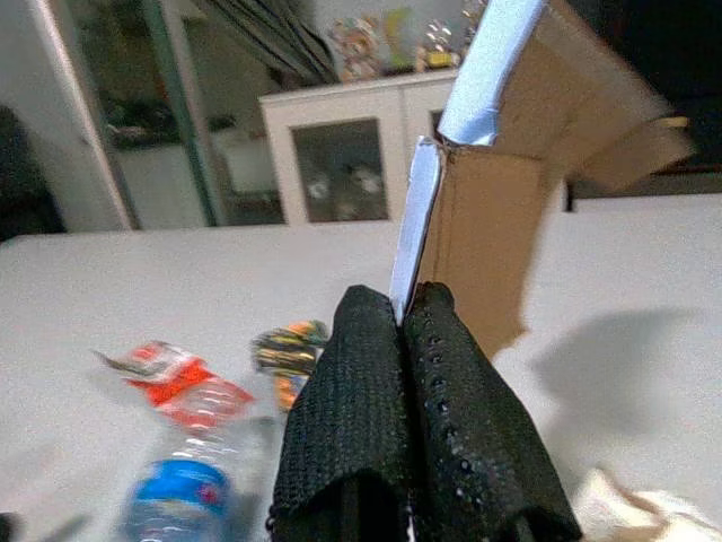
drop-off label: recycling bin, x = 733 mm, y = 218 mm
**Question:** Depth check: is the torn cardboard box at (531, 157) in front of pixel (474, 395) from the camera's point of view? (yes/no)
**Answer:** No.

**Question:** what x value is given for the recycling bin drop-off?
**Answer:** 733 mm

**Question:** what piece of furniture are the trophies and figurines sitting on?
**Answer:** A white cabinet.

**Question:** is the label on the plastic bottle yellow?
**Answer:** No, it's blue.

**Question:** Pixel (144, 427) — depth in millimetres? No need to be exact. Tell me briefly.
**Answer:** Maybe 346mm.

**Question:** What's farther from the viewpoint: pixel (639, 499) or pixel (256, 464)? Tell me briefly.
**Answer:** My answer is pixel (256, 464).

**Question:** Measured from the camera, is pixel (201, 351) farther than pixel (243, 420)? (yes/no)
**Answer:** Yes.

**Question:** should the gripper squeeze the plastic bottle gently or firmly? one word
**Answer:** Gently

